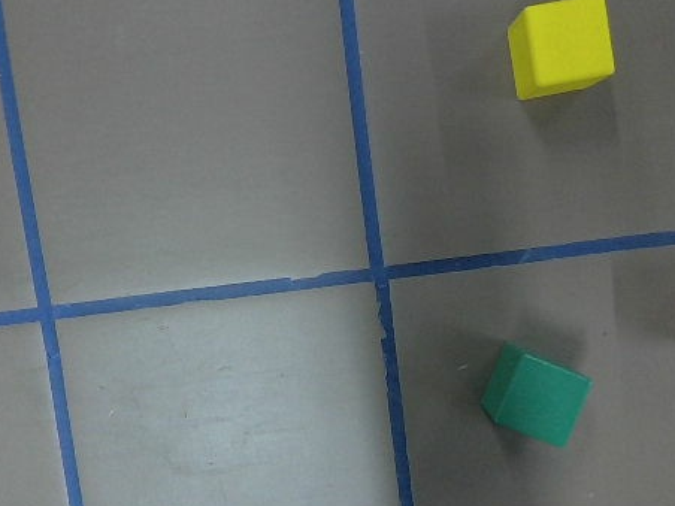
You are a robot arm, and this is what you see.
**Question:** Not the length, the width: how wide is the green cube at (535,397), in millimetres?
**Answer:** 61

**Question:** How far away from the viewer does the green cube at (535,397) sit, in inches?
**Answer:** 17.9

